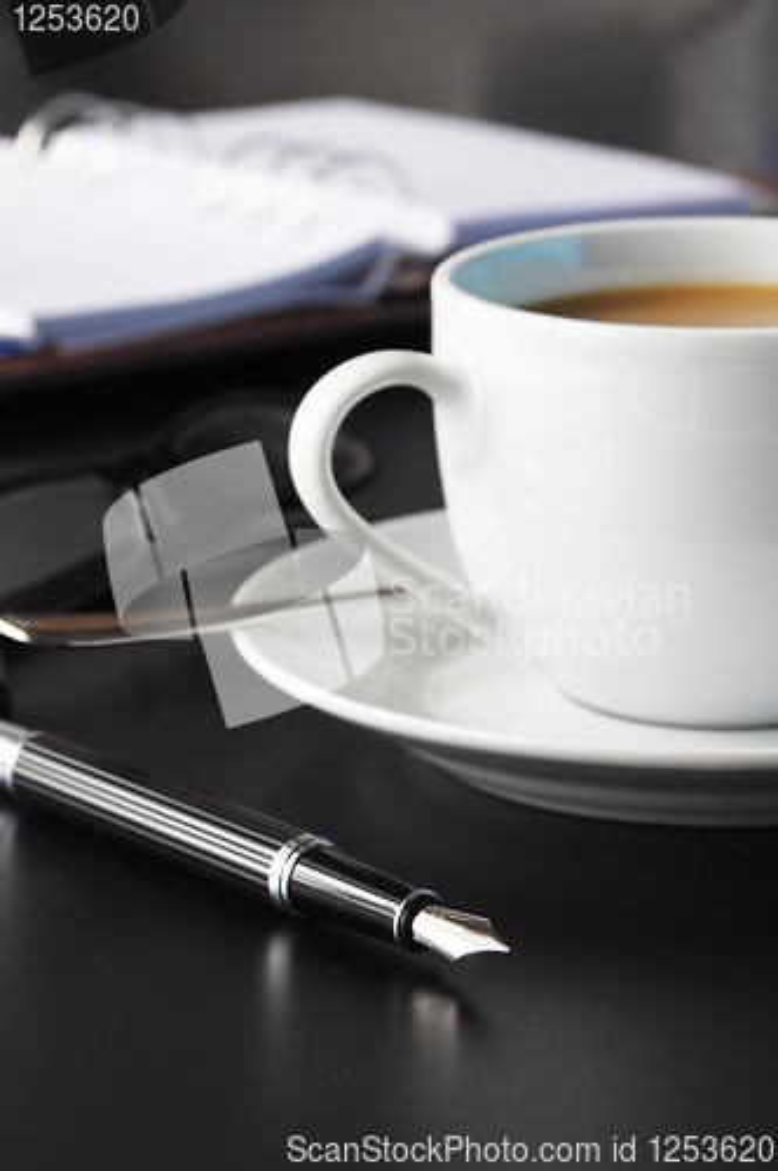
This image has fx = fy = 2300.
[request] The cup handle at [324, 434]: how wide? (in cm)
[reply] 3.3 cm.
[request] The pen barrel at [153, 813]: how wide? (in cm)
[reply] 1.1 cm.
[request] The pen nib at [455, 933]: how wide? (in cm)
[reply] 0.8 cm.
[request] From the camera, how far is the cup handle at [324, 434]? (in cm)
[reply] 41.9 cm.
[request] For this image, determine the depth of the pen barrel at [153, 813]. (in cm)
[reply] 39.4 cm.
